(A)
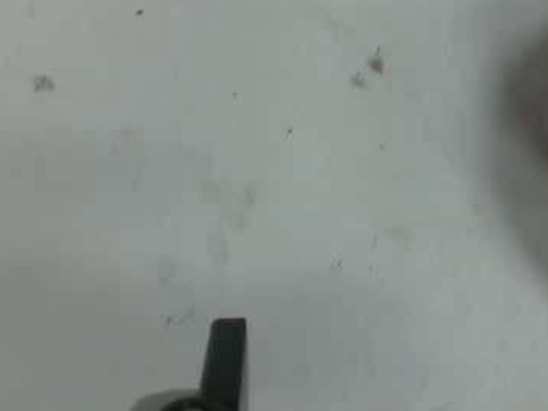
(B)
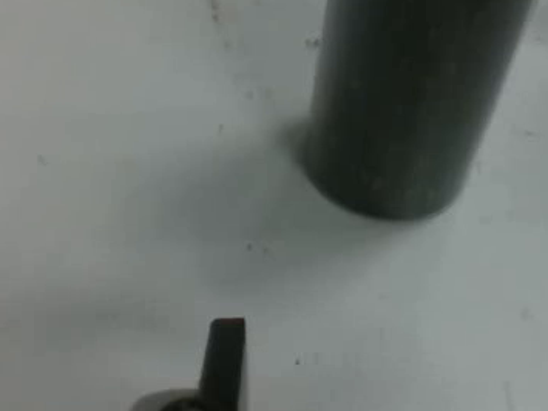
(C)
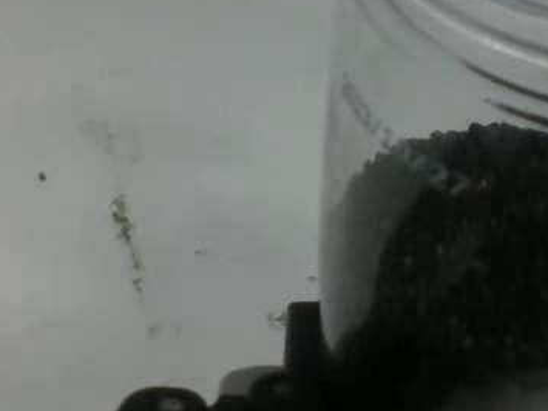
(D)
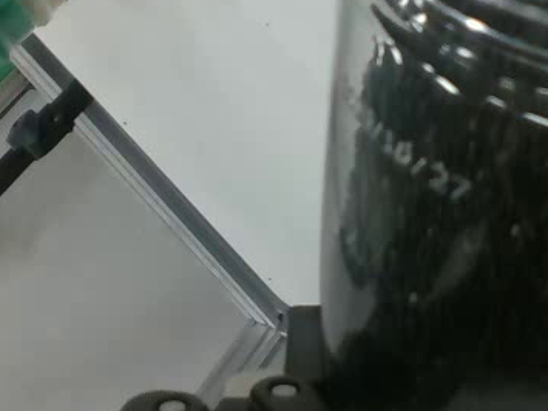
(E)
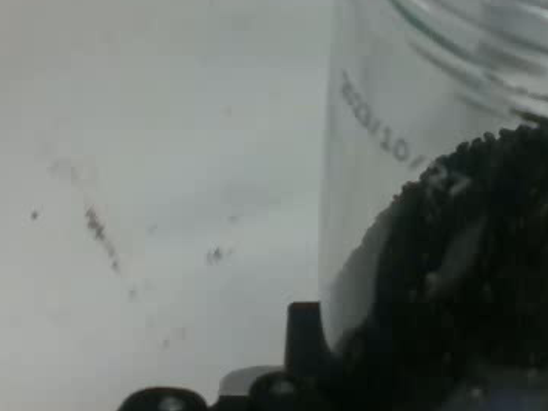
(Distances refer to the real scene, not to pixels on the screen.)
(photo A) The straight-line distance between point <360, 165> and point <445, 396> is 93 millimeters.
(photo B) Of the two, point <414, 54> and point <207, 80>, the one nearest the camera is point <414, 54>.
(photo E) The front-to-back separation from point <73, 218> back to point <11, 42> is 87 millimeters.
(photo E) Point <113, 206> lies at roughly 418 millimeters from the camera.
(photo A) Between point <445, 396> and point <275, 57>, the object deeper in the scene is point <275, 57>.
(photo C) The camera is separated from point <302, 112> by 340 millimeters.
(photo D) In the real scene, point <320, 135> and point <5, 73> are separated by 2275 millimeters, point to point.
